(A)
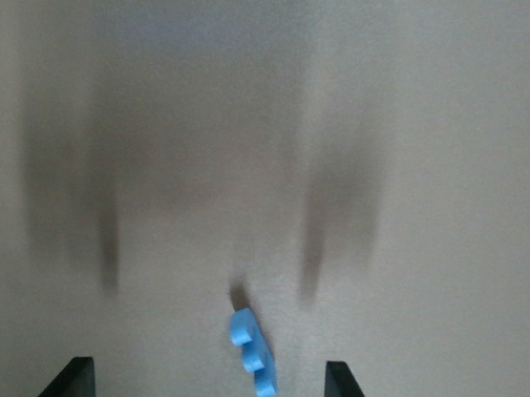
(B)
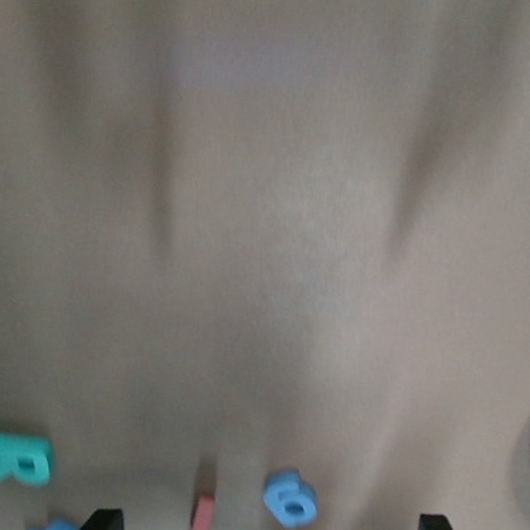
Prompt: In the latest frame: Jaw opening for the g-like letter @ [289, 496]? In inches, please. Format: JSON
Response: {"answer_in": 1.0}

